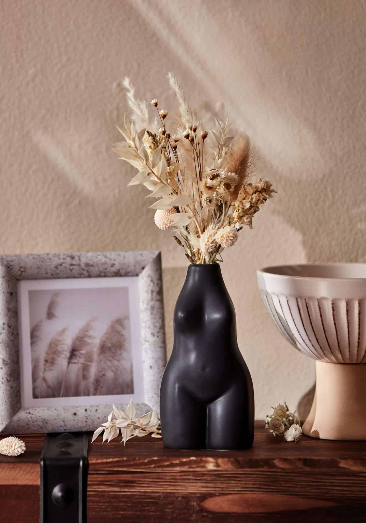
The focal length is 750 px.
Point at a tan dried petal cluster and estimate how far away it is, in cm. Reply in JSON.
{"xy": [251, 200], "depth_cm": 70.8}
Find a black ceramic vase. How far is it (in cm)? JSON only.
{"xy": [205, 370], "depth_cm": 71.6}
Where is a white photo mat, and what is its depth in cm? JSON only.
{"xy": [27, 349], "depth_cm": 80.0}
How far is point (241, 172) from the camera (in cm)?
72.2
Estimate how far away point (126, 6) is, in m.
0.848
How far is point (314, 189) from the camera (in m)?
0.864
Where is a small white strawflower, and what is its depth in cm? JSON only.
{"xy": [208, 240], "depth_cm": 71.7}
